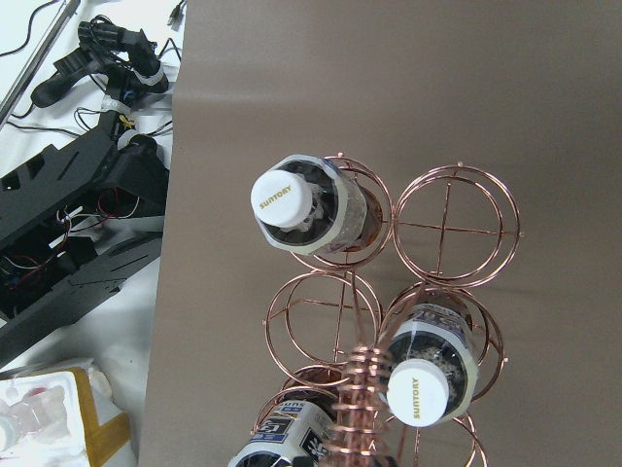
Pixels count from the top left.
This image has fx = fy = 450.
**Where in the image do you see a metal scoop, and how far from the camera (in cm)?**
not found

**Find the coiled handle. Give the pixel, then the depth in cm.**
(356, 399), 27cm

